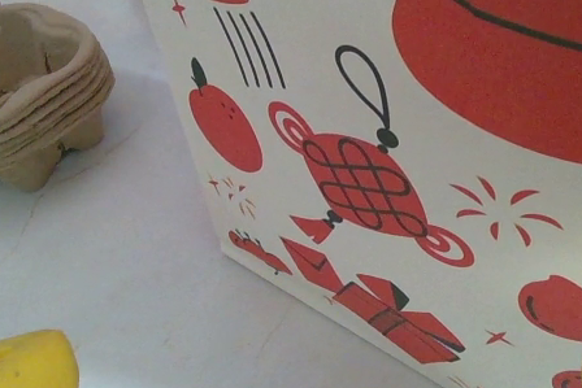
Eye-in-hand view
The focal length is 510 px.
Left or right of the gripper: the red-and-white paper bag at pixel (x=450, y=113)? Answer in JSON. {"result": "right"}
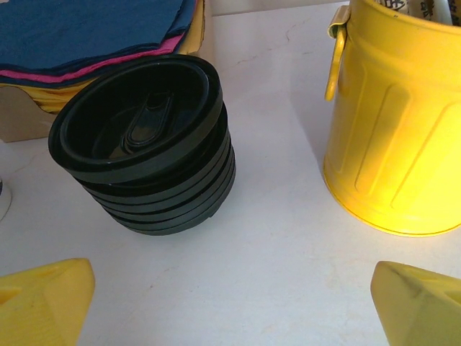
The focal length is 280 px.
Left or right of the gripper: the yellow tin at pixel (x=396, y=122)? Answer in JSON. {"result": "right"}
